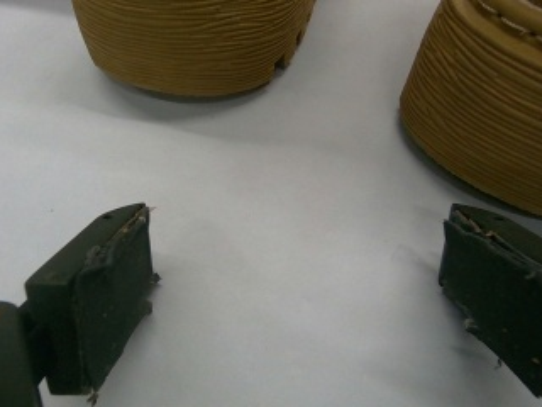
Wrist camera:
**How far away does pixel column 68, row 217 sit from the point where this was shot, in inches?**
Roughly 4.5 inches.

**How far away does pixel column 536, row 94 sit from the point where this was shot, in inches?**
Roughly 3.5 inches.

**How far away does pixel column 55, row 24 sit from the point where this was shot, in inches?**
Roughly 6.7 inches.

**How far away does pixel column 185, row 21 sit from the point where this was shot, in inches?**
Roughly 4.4 inches.

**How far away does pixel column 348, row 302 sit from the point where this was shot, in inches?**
Roughly 4.0 inches.

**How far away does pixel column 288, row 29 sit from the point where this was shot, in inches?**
Roughly 5.3 inches.

